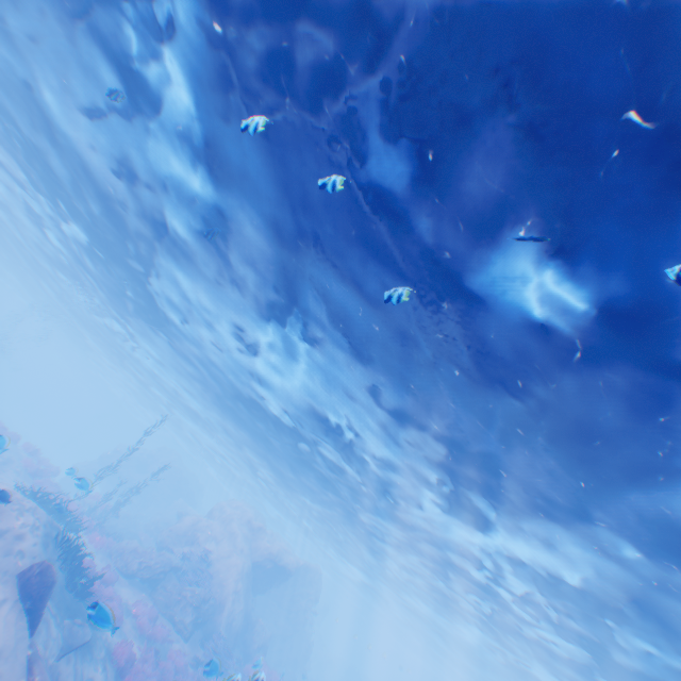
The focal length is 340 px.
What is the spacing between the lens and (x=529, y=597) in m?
16.7

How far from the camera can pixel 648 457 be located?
7777 millimetres

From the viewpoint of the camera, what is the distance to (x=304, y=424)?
1881 centimetres

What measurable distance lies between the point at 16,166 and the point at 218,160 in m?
17.3

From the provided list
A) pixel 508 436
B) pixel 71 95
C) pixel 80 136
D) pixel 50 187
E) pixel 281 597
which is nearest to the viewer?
pixel 508 436

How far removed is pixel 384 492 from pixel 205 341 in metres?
13.0

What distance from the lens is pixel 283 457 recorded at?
25.9 m

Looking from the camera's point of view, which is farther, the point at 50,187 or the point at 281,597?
the point at 281,597

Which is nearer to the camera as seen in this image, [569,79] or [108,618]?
[569,79]

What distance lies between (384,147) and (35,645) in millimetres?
15659

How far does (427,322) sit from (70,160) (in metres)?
16.4

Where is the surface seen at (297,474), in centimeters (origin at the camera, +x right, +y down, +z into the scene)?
(-340, 1052, 2683)

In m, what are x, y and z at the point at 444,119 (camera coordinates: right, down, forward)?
(1.76, -3.75, 5.79)

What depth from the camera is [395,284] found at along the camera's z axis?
8.73 meters

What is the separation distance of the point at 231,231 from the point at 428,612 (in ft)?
126

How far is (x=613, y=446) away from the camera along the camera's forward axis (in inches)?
320

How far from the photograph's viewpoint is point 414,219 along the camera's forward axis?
7.27 metres

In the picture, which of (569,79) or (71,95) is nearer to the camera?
(569,79)

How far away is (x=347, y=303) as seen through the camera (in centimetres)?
1027

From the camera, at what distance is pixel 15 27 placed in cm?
1073

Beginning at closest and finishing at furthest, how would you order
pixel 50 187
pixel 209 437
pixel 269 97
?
1. pixel 269 97
2. pixel 50 187
3. pixel 209 437

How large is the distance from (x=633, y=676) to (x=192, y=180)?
91.7ft

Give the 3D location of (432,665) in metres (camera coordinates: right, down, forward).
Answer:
(16.06, 56.71, 59.41)
